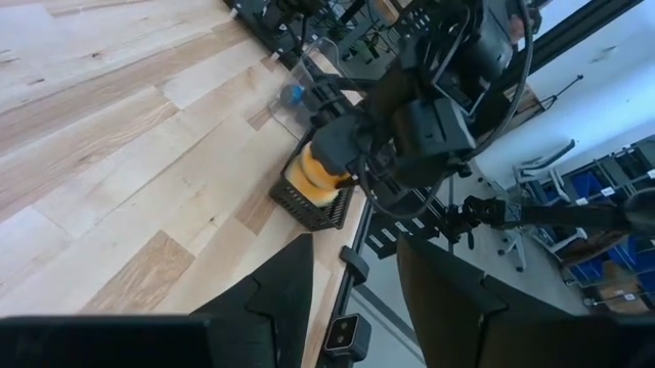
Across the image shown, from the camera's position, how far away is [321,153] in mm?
380

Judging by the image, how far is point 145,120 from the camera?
38.6 cm

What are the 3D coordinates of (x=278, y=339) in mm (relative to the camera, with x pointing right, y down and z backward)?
(-9, 28, -61)

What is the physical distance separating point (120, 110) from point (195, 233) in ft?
0.535

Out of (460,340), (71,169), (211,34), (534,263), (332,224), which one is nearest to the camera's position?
(460,340)

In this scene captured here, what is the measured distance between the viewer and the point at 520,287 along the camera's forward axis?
3.516 m

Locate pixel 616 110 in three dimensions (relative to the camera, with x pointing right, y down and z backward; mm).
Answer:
(3240, -867, -3701)

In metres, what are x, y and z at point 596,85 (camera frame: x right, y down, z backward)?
(3.008, -1.155, -3.700)

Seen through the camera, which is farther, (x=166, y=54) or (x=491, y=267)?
(x=491, y=267)

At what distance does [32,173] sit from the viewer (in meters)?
0.282

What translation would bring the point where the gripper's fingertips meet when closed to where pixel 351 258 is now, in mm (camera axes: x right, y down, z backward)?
(23, 90, -400)

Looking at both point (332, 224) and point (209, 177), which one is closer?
point (209, 177)

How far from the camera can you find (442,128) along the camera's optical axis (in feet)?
0.958

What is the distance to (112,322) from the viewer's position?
0.035 metres

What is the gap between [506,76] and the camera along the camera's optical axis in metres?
0.570

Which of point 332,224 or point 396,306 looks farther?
point 396,306

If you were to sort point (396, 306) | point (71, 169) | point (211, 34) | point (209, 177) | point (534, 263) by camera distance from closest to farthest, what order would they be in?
point (71, 169) → point (209, 177) → point (211, 34) → point (396, 306) → point (534, 263)

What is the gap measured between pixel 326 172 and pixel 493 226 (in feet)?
1.654

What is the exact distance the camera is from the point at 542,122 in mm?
4058

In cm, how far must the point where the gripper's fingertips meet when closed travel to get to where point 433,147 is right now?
20.2

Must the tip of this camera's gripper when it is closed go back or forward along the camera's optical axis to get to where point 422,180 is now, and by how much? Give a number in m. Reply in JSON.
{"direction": "forward", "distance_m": 0.214}

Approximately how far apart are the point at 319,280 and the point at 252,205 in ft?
0.448

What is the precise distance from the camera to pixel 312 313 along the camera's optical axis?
417 millimetres

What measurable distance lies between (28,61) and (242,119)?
244 mm

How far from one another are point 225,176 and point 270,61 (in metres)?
0.314

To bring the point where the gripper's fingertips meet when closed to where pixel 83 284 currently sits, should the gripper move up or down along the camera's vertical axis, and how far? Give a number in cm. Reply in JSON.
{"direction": "down", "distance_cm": 6.1}

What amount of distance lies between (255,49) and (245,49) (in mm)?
30
